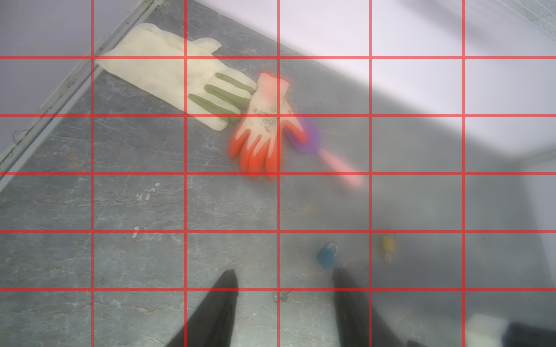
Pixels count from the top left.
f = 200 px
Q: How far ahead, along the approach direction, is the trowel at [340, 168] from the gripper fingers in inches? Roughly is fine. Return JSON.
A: {"answer_in": 11}
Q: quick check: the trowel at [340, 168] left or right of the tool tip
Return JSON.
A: {"answer": "right"}
